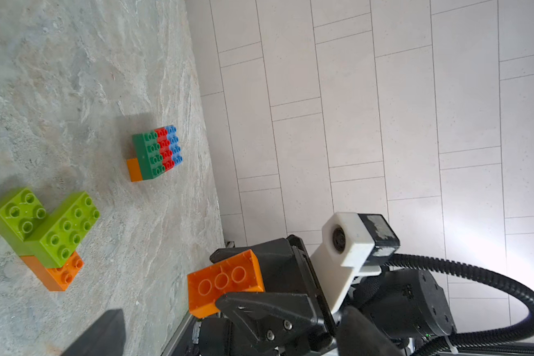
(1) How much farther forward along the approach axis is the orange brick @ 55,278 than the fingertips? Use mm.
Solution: The orange brick @ 55,278 is 119 mm ahead.
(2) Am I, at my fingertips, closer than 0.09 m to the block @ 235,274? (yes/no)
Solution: no
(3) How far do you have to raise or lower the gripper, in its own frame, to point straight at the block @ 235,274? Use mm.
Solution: The gripper's vertical error to the block @ 235,274, expressed in its own frame, is 90 mm down.
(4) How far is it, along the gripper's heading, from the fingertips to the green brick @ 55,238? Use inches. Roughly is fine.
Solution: 5 in more.
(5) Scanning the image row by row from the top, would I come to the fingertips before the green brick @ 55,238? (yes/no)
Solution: No.
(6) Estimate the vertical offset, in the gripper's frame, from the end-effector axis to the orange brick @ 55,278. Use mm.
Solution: The gripper should go 117 mm down.
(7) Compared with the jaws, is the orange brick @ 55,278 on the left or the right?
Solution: For the orange brick @ 55,278, it's left.
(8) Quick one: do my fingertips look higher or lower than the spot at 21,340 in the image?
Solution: The fingertips are higher in the image.
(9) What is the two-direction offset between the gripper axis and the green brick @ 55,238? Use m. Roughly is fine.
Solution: It's 0.15 m to the left and 0.08 m down in the gripper's frame.
